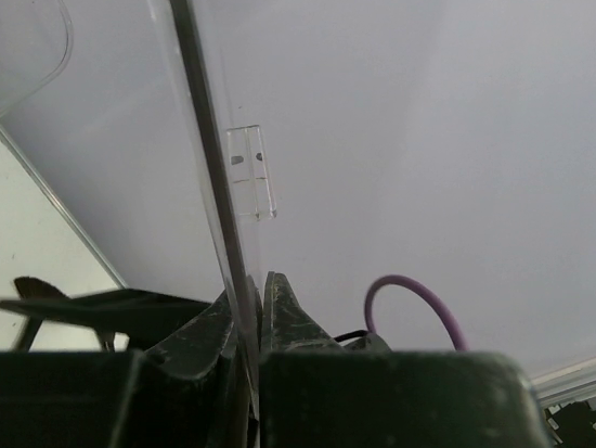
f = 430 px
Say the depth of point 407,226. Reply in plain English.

Roughly 693 mm.

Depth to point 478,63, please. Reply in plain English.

It's about 595 mm away.

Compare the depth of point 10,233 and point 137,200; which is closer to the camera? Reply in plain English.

Point 10,233, by the look of it.

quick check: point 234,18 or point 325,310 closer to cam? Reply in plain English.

Closer: point 234,18

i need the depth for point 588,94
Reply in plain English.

I'd estimate 608 mm.

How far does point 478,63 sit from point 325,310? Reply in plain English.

I get 454 mm.

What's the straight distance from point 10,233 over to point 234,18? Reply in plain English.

I'd say 415 mm.

